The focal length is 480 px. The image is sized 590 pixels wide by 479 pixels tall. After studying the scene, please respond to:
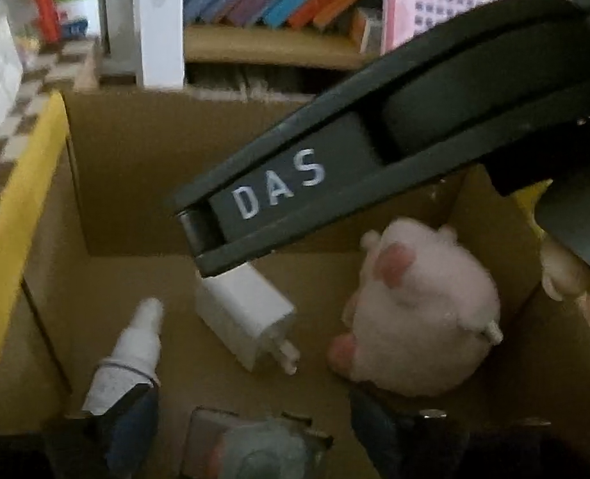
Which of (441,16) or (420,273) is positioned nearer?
(420,273)

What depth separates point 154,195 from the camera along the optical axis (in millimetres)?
260

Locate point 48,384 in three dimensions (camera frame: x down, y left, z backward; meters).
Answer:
(0.063, 0.108, -0.183)

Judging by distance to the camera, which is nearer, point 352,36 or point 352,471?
point 352,471

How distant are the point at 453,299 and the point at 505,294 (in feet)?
0.209

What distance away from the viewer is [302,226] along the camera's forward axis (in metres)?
0.078

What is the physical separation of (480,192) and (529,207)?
1.69 inches

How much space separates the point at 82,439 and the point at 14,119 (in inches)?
12.41

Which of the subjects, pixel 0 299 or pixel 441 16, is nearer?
pixel 0 299

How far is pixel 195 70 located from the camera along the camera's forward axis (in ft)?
1.646

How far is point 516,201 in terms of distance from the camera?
0.767 ft

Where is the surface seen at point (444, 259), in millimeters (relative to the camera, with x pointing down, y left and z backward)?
(8, -68, -212)

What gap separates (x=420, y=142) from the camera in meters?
0.066

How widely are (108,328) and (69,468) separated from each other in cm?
19.1

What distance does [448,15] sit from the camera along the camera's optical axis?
45.4cm

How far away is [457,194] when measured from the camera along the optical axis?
0.958 feet

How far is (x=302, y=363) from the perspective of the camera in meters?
0.256
